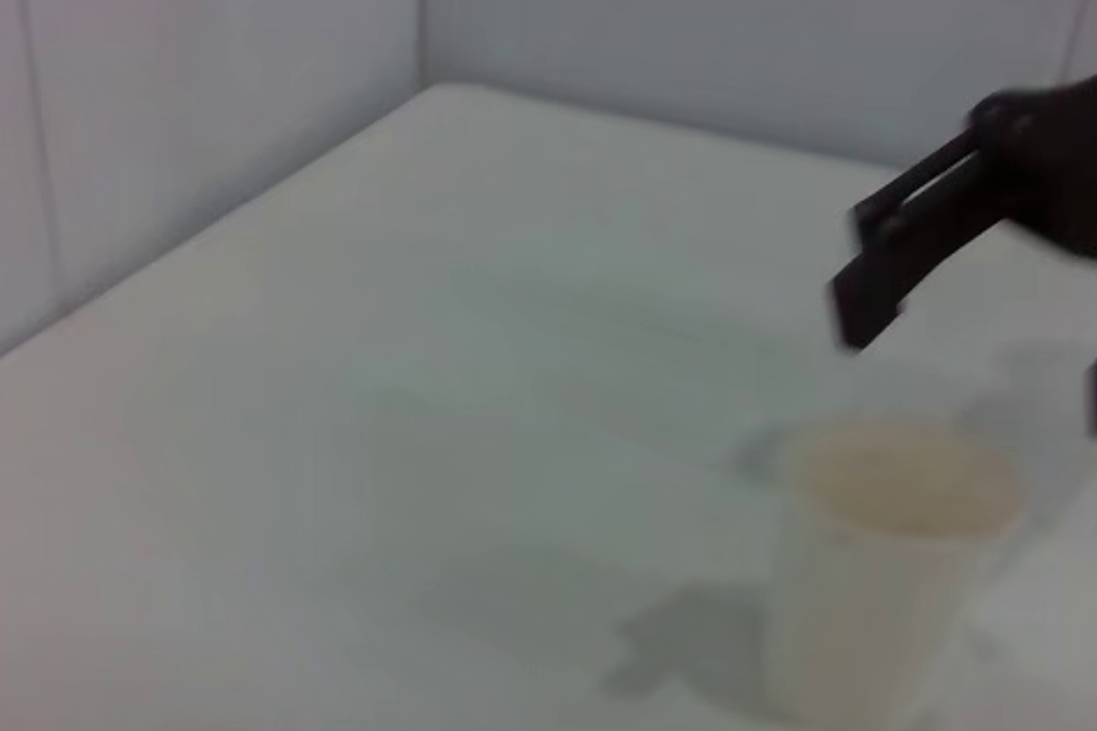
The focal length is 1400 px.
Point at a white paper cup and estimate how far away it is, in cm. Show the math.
Location: (897, 508)
Endpoints: (781, 712), (935, 423)
Span in pixels = √((935 - 781)² + (712 - 423)²) = 327 px
Real span ≈ 10.2 cm
Distance = focal length · real span / span in pixels = 1400 · 10.2 / 327 = 43.7 cm
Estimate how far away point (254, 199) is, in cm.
73.0
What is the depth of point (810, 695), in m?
0.434
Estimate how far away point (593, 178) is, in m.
0.802
